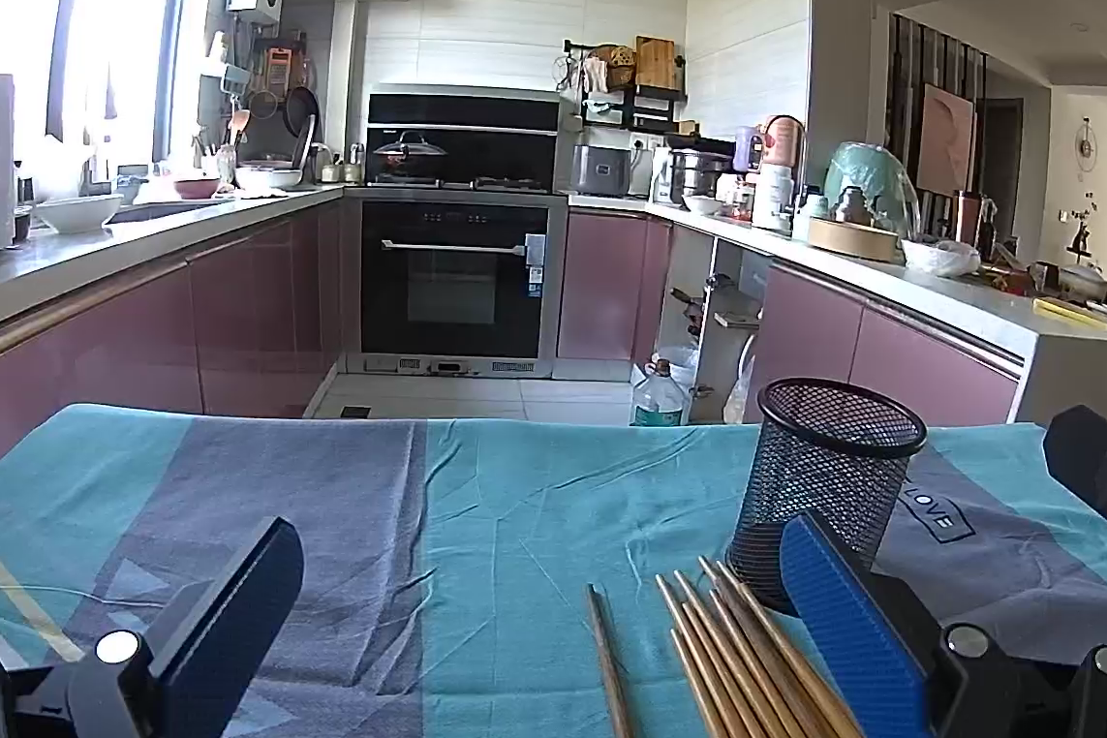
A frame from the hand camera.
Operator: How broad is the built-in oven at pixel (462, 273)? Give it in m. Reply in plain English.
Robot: Maybe 0.81 m.
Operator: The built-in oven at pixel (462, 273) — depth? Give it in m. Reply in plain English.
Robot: Roughly 2.35 m.
